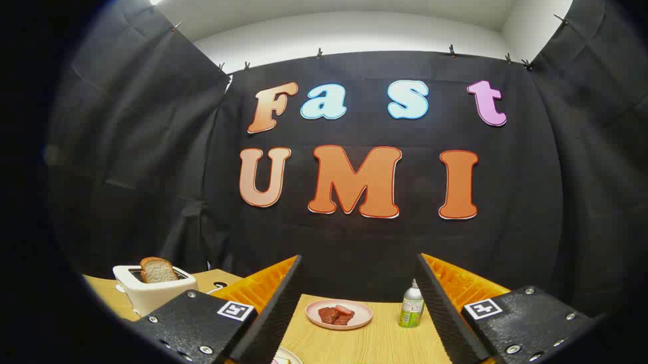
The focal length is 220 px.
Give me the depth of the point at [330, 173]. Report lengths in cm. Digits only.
91.5
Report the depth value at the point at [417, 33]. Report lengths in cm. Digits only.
129.8
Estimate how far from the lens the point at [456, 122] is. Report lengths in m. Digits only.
0.823
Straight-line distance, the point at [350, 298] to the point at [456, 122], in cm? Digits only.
99.5
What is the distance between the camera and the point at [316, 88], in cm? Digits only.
110.6
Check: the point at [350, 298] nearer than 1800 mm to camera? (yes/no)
Yes.
